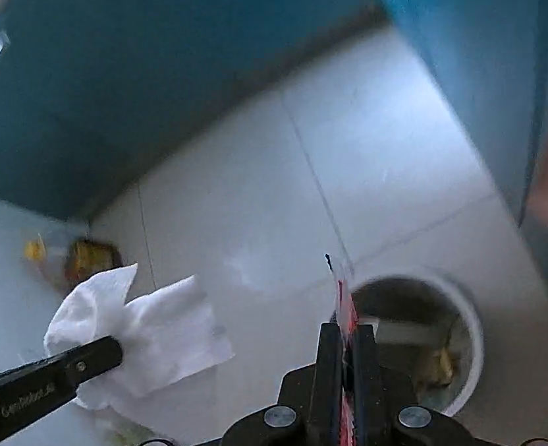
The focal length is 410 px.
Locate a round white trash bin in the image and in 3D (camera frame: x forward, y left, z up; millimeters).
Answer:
(471,312), at (493, -261, -121)

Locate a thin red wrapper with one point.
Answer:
[347, 312]

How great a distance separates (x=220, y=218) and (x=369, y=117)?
478 millimetres

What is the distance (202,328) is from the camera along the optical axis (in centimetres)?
23.1

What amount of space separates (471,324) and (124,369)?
0.44 m

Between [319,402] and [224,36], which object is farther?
[224,36]

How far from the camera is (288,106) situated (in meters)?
1.10

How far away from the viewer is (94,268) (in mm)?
1197

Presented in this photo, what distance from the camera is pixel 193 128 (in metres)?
1.21

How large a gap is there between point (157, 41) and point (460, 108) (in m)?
0.68

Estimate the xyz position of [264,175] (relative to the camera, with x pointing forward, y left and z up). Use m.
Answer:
(1.080, 0.026, 0.124)

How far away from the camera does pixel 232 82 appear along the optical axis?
108.3 cm

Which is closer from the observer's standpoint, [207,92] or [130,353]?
[130,353]

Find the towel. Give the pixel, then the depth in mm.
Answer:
[138,338], 238 mm

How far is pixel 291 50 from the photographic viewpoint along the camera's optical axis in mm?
1033

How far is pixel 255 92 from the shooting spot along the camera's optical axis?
1.16 meters

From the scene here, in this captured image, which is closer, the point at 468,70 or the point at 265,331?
the point at 468,70

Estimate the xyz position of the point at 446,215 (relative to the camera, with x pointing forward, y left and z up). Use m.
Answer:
(0.803, -0.360, 0.017)

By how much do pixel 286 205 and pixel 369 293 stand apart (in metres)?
0.44

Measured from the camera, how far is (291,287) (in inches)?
37.60
